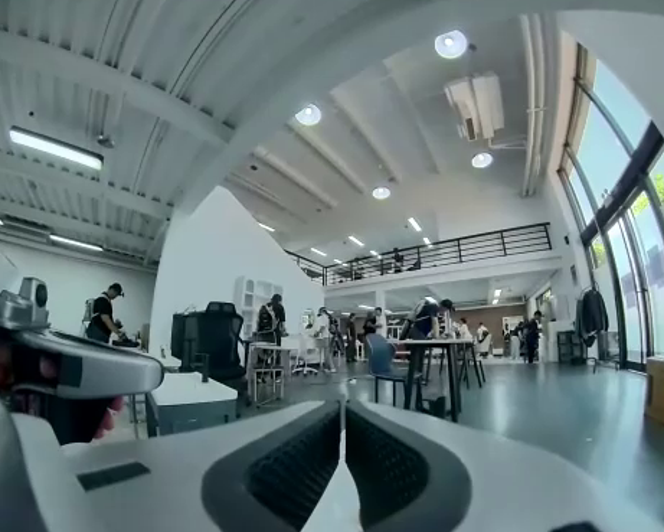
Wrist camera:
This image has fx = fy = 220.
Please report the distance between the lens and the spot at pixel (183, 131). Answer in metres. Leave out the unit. 1.9
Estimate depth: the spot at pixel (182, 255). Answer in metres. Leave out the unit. 3.0
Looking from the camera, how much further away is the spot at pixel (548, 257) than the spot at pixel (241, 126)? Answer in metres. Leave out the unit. 2.2
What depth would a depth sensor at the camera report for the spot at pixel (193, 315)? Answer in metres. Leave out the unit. 2.3
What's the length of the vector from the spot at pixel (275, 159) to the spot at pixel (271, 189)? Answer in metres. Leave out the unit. 1.6
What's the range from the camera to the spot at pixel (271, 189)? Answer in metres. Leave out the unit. 8.0
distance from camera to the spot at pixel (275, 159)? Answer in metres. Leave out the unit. 6.5
